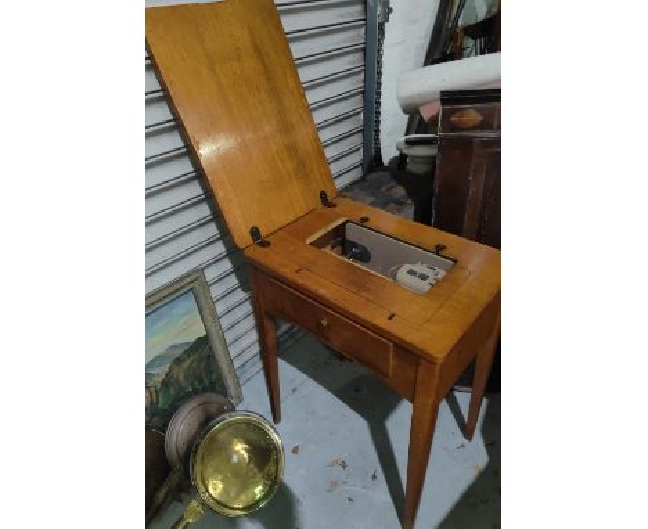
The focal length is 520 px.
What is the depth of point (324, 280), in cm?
128.8
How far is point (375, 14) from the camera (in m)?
1.888
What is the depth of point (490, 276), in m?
1.283
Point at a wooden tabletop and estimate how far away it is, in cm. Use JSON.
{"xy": [381, 292], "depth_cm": 124.5}
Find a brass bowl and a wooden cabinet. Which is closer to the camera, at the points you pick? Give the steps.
Brass bowl: at (237, 463), depth ≈ 141.0 cm
Wooden cabinet: at (471, 177), depth ≈ 163.5 cm
Compare the depths: 141.0 < 163.5
Closer: brass bowl
